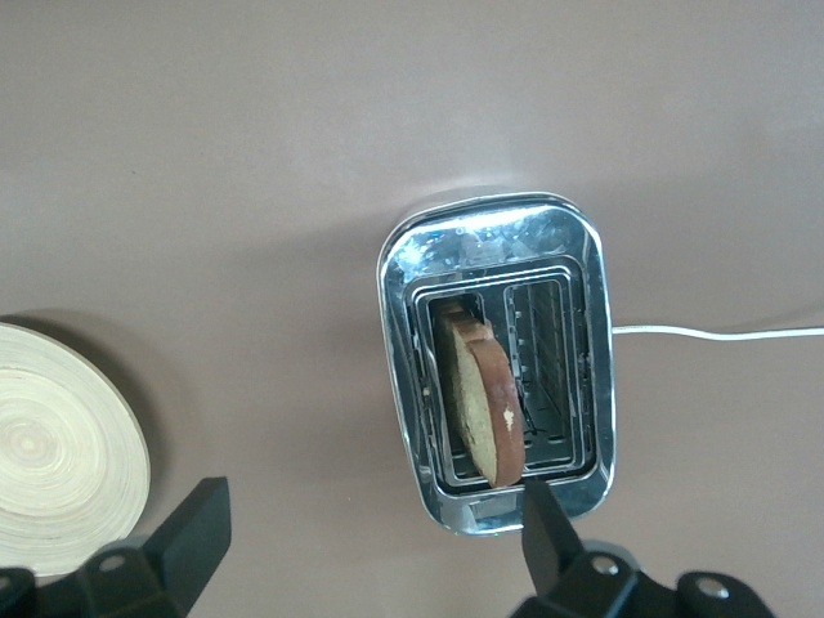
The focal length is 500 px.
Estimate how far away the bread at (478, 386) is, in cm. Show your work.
Physical size ≈ 12.2 cm
Opposite edges: (460, 305), (500, 485)
Size in pixels = √((500 - 460)² + (485 - 305)²) = 184 px
Depth = focal length × physical size / size in pixels = 500 × 12.2 / 184 = 33.2 cm
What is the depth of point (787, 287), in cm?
51.2
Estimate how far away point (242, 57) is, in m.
0.46
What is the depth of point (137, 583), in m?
0.10
